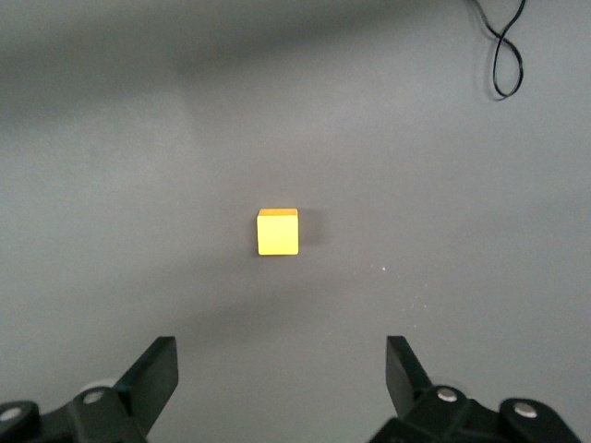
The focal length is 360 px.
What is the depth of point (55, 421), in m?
0.104
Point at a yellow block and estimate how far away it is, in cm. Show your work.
Position in the image: (275, 223)
Endpoints: (258, 232), (297, 232)
Size in the image = 297 - 258 = 39 px
Real size ≈ 4.9 cm
Depth = focal length · real size / size in the image = 360 · 4.9 / 39 = 45.2 cm
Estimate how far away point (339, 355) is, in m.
0.537
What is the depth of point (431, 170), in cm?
47.9
